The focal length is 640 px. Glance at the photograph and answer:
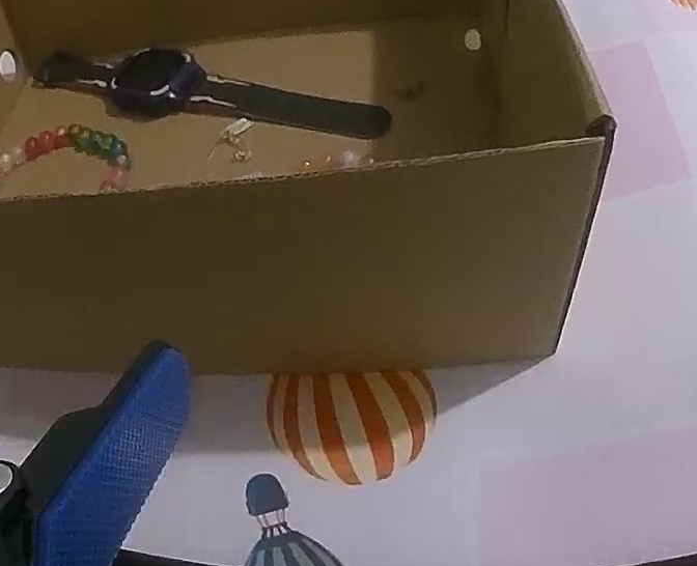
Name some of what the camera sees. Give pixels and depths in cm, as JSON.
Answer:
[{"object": "box", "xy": [200, 262], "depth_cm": 16.7}]

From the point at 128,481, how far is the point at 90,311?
11.5cm

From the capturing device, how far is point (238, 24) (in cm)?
34.4

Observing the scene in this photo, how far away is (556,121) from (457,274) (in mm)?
50

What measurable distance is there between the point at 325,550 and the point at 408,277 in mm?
99

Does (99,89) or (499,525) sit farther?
(99,89)

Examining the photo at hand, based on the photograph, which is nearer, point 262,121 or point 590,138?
point 590,138

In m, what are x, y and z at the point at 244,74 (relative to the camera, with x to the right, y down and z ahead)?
(-0.059, -0.111, 0.330)

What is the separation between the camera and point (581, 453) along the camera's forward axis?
7.79 inches

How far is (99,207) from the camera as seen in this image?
0.148m

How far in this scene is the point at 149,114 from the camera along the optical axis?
0.321 metres

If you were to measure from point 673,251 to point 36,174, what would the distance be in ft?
1.016

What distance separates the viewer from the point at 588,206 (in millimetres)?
147

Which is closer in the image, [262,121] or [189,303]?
[189,303]

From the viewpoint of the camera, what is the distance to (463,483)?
0.666 feet

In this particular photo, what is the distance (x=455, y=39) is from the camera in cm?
32.1

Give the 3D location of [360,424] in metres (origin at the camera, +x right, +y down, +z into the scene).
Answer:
(0.003, 0.050, 0.220)

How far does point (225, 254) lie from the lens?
16.3 cm
